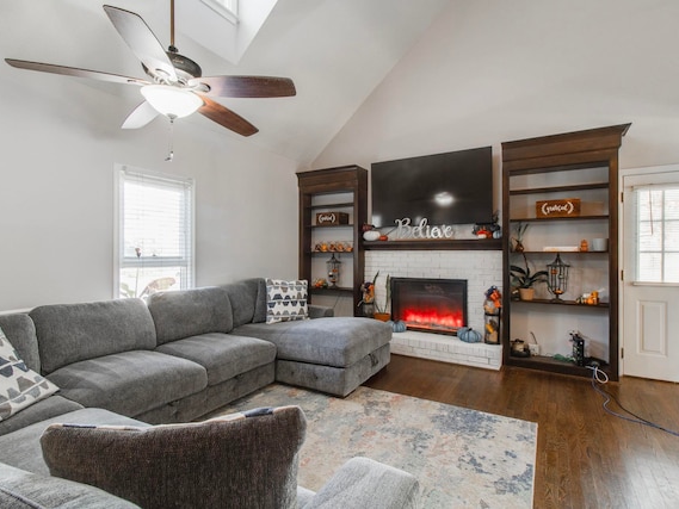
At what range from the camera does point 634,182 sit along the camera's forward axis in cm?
351

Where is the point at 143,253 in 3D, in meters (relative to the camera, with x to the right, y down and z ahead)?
(-1.78, -0.01, 3.26)

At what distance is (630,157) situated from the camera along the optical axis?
139 inches

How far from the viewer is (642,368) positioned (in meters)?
3.51

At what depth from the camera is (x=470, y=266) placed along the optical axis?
422 centimetres

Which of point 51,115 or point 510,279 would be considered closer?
point 51,115

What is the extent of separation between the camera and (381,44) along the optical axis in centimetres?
421

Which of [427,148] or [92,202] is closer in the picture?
[92,202]

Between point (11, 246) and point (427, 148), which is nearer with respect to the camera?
point (11, 246)

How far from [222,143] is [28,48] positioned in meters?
1.83

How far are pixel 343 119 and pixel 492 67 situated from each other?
194 centimetres

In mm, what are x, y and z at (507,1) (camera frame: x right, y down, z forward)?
(1836, -2763, 3970)

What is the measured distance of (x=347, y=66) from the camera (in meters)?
4.20

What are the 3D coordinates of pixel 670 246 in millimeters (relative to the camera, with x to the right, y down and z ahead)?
(3075, -77, 3400)

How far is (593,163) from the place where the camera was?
3.48 m

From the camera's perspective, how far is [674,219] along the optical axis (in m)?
3.37

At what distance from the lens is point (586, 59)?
144 inches

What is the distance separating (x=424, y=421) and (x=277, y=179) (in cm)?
348

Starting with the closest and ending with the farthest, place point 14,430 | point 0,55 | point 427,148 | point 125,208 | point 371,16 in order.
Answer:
point 14,430, point 0,55, point 125,208, point 371,16, point 427,148

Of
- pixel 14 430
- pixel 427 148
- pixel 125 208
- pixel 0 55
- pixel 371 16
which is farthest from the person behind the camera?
pixel 427 148

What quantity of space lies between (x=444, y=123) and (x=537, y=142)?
1.17 m

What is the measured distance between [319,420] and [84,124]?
2906 millimetres

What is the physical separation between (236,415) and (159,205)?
3.19m
